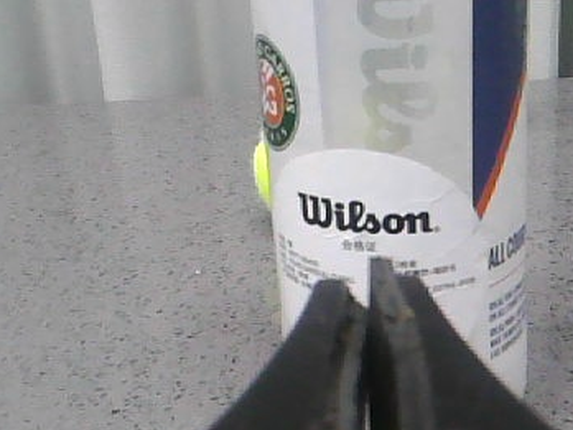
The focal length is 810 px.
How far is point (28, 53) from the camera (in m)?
0.67
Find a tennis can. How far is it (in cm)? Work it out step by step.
Position in the image: (395, 68)
Edge pixels: (260, 93), (524, 93)
Span in pixels = 524 − 260 = 264 px
Actual span ≈ 6.8 cm
Depth = focal length × actual span ÷ span in pixels = 810 × 6.8 ÷ 264 = 20.9 cm
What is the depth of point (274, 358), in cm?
9.1
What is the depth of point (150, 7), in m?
0.65
